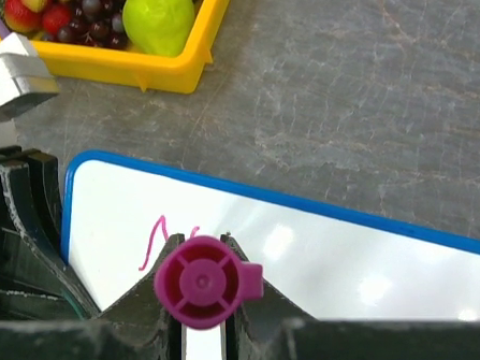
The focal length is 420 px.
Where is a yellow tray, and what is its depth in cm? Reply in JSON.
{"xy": [119, 67], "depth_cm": 39.5}
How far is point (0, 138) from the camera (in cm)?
25.5
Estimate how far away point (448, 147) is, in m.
0.355
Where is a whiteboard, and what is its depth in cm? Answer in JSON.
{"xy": [346, 264], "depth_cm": 20.7}
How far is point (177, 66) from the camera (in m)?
0.369
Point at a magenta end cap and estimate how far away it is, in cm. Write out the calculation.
Pixel: (203, 282)
Endpoints: (184, 243), (230, 315)
Size in the image = sqrt((230 - 184)^2 + (315 - 243)^2) = 85 px
Physical size ≈ 1.7 cm
Distance from the camera = focal length * physical size / size in the image = 420 * 1.7 / 85 = 8.4 cm
